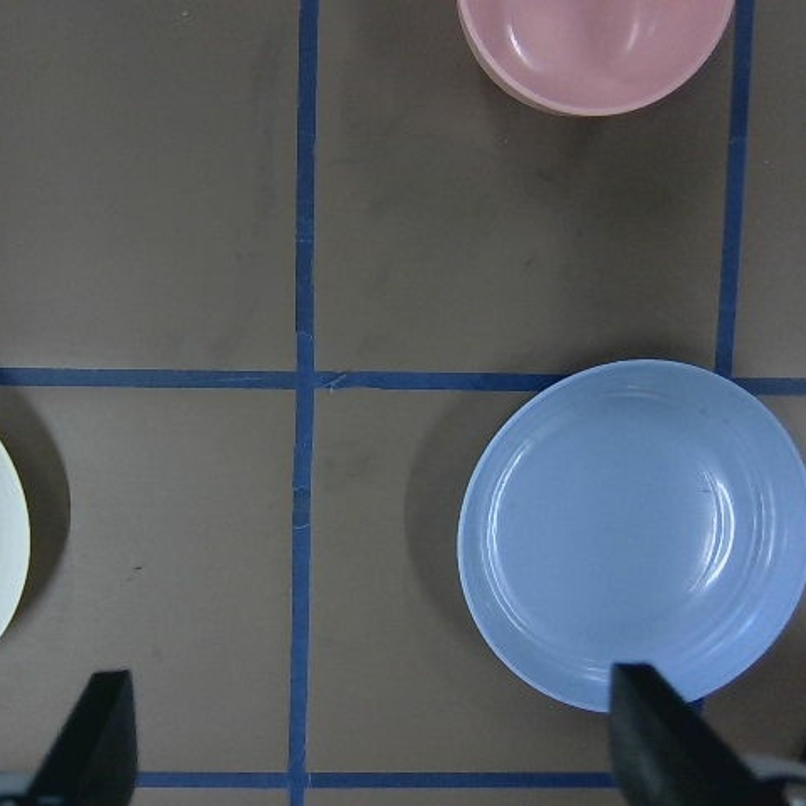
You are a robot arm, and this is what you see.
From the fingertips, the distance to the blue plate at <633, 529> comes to 0.343 meters.
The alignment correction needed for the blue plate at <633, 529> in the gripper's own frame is 0.176 meters to the right and 0.048 meters down.
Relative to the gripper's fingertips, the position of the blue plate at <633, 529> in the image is higher.
